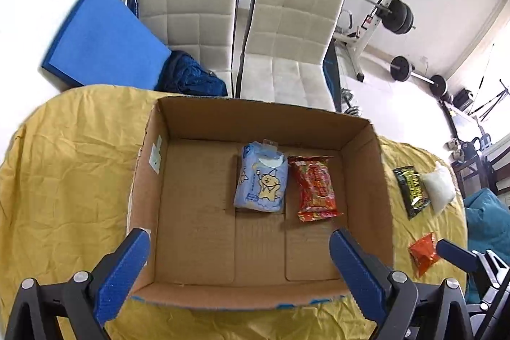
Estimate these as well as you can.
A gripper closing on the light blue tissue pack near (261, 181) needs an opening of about 7.3 centimetres.
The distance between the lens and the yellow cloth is 29.9 centimetres.
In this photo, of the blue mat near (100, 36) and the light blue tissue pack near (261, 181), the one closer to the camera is the light blue tissue pack.
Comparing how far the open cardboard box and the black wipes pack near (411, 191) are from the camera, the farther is the black wipes pack.
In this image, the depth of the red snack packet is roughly 31.9 centimetres.
